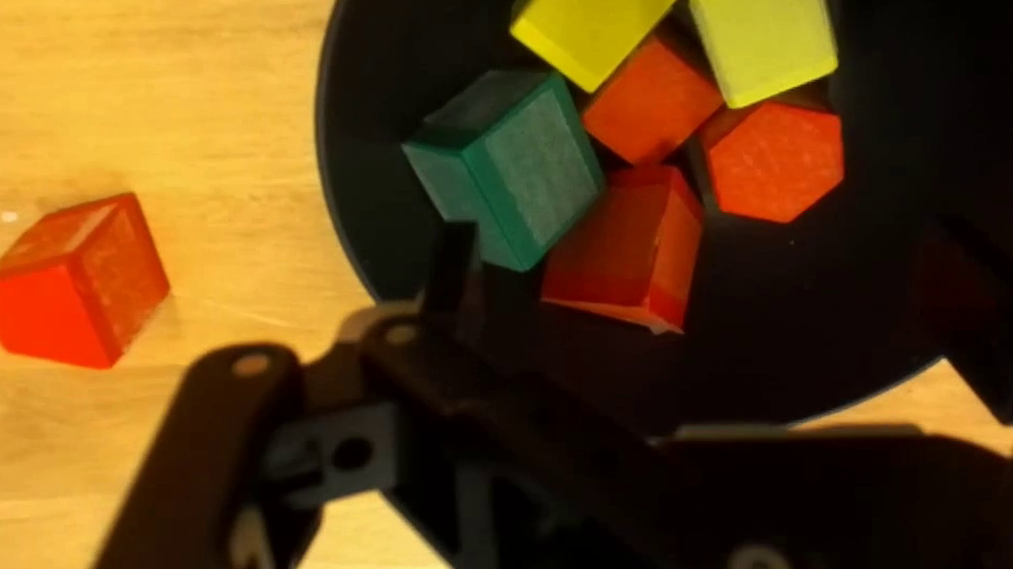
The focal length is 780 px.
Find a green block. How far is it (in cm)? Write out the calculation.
Pixel: (528, 166)
Opposite edges: (460, 92), (566, 232)
Span in the image = √((566 - 460)² + (232 - 92)²) = 176 px
Actual span ≈ 4.6 cm
Distance from the camera = focal length · actual span / span in the image = 780 · 4.6 / 176 = 20.4 cm
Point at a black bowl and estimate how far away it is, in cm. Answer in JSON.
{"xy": [981, 67], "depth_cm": 19.2}
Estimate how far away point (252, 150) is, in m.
0.234
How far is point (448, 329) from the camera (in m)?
0.115
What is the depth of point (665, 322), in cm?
21.5
